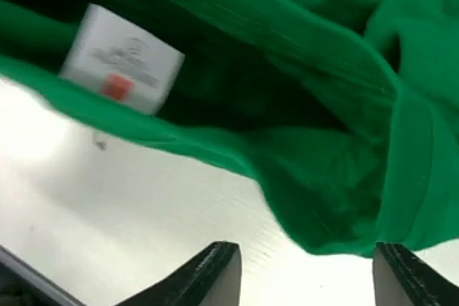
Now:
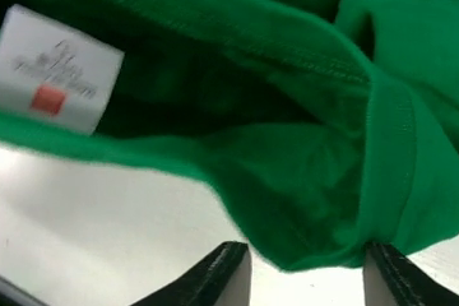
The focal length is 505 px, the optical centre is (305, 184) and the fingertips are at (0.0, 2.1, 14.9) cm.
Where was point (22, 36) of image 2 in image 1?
[99, 30]
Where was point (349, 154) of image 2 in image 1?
[369, 160]
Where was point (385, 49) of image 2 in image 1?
[409, 66]
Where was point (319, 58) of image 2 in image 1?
[351, 68]
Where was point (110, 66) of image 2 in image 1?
[170, 64]
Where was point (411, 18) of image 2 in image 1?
[431, 43]
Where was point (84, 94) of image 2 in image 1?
[146, 85]
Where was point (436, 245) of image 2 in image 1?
[444, 244]
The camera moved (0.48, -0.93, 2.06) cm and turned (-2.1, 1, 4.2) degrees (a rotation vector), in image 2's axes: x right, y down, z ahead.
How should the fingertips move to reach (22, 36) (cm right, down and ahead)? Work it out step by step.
Same point in image 1: (99, 30)
Lens distortion: small
With the camera's turn undone = (99, 30) rotated by (2.1, -1, -4.2) degrees = (75, 25)
Disparity in x = 75 - 22 = 53 px
Pixels from centre = 75 - 305 = -230 px
Depth = (focal length * move right - pixels from centre * move ahead) / disparity = (505 * 0.48 - (-230) * 2.06) / 53 = (242.4 - (-473.8)) / 53 = 716.2 / 53 = 13.5 cm
Right of the camera = (x - centre x) * depth / focal length = (22 - 305) * 13.5 / 505 = -7.6 cm
Down from the camera = (y - centre y) * depth / focal length = (36 - 184) * 13.5 / 505 = -4.0 cm
From the fingertips = (right, down, depth) - fingertips = (-7.6, -4.0, 13.5) - (0.0, 2.1, 14.9) = (-7.6, -6.1, -1.4) cm
Between the fingers? no
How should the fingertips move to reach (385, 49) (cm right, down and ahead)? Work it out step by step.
Same point in image 1: (409, 66)
Lens distortion: small
With the camera's turn undone = (409, 66) rotated by (2.1, -1, -4.2) degrees = (391, 40)
Disparity in y = 40 - 49 = -9 px, too small to triangulate
Depth by eye ~ 18.7 cm
Right of the camera = (x - centre x) * depth / focal length = (385 - 305) * 18.7 / 505 = 3.0 cm
Down from the camera = (y - centre y) * depth / focal length = (49 - 184) * 18.7 / 505 = -5.0 cm
From the fingertips = (right, down, depth) - fingertips = (3.0, -5.0, 18.7) - (0.0, 2.1, 14.9) = (3.0, -7.1, 3.8) cm
Between the fingers? no
